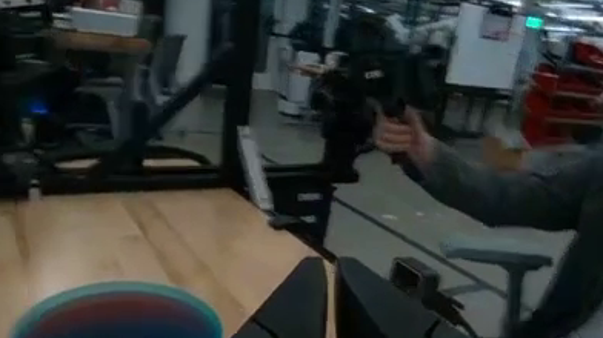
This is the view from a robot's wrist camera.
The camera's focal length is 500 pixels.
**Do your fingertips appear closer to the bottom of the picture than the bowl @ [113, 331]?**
No.

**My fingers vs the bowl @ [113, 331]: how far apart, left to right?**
I'd say 5.1 in to the left.

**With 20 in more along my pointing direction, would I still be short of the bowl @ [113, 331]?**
No.

